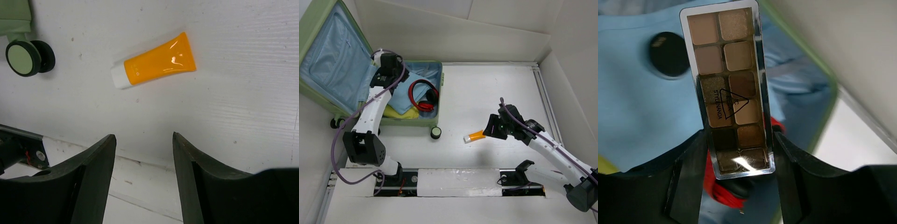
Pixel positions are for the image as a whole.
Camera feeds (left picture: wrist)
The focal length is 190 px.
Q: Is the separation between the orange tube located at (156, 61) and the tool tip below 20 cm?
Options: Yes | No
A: Yes
